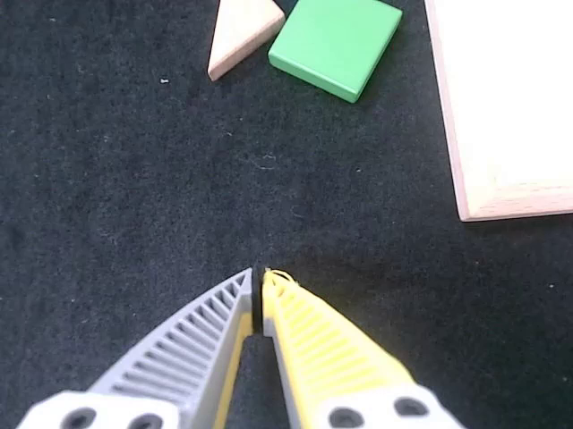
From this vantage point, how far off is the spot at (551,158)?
Its depth is about 13.5cm.

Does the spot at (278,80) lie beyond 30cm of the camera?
no

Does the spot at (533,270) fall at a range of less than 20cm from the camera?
yes

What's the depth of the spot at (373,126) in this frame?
14.4cm or so.

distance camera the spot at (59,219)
It's about 15.1cm away.

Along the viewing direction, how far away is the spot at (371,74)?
It's 14.1cm away.

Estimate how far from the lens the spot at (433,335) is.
The depth is 13.4cm.

